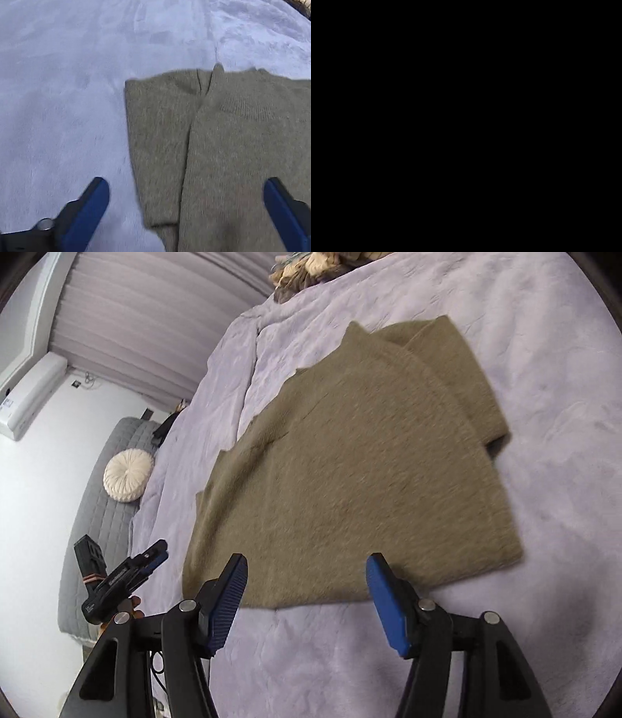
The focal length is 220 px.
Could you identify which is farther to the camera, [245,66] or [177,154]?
[245,66]

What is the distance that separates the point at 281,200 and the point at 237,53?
0.277m

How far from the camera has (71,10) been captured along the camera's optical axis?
0.927 ft

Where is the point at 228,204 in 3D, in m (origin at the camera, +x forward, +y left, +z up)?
(0.172, -0.061, -0.068)

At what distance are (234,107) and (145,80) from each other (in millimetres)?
105

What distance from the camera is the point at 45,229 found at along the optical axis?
2.76 inches

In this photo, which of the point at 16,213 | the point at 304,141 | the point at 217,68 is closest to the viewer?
the point at 16,213

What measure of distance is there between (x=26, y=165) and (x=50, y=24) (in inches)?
7.88

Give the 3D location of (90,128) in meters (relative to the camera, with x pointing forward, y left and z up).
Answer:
(0.205, 0.063, -0.003)

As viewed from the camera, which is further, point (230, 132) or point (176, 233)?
point (230, 132)

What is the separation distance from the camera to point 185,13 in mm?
349

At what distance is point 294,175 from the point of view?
19.9 cm

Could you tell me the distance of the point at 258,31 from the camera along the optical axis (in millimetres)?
356

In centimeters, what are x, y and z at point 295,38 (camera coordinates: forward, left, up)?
(38.2, -30.3, 19.4)

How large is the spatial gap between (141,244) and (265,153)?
15.2 cm

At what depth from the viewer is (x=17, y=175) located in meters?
0.160

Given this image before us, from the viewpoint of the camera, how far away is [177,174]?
18.3 cm

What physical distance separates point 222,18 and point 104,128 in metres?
0.318

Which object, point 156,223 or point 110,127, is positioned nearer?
point 156,223

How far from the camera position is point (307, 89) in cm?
28.0

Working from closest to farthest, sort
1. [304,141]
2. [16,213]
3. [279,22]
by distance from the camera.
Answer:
[16,213] < [304,141] < [279,22]

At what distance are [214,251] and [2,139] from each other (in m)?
0.210

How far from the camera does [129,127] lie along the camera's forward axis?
0.209 m
